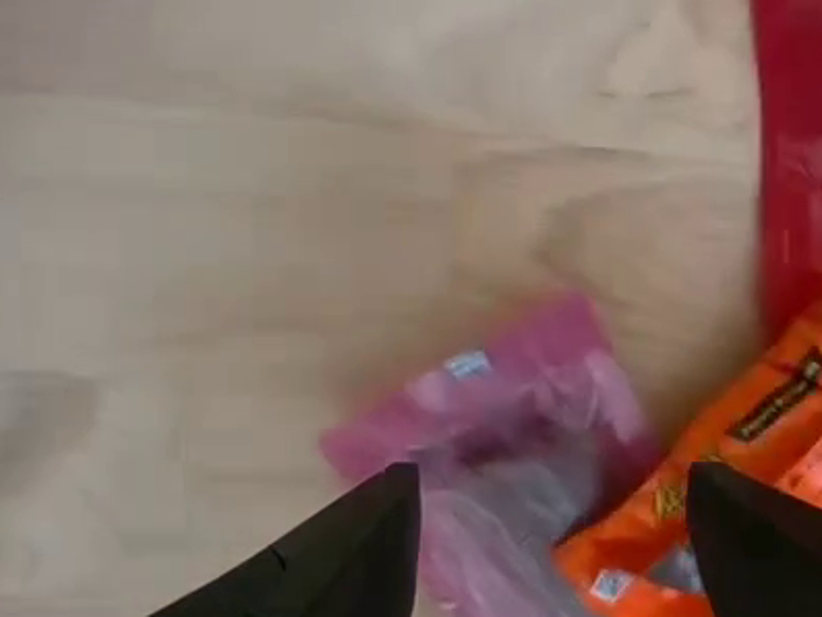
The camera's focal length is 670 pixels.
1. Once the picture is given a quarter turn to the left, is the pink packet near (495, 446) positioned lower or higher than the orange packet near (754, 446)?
lower
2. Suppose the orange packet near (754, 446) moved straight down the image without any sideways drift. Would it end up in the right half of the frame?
yes
